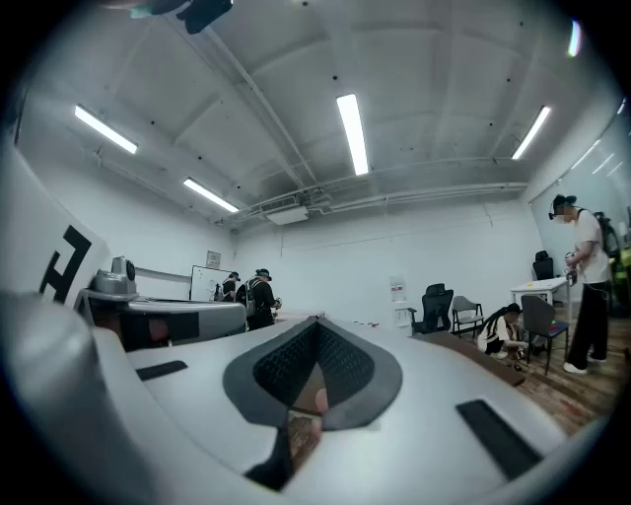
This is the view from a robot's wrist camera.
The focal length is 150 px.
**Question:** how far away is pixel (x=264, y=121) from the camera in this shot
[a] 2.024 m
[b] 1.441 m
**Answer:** [a] 2.024 m

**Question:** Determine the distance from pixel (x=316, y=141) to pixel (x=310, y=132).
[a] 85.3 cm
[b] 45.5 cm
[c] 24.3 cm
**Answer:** [c] 24.3 cm

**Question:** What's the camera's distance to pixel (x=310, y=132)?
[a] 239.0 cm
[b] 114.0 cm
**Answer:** [a] 239.0 cm

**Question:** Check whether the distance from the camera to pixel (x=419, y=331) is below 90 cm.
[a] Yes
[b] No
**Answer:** [b] No

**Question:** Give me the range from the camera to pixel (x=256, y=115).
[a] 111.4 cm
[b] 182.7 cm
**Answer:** [b] 182.7 cm

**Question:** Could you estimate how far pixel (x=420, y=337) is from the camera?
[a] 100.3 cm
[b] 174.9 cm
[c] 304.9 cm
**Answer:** [a] 100.3 cm

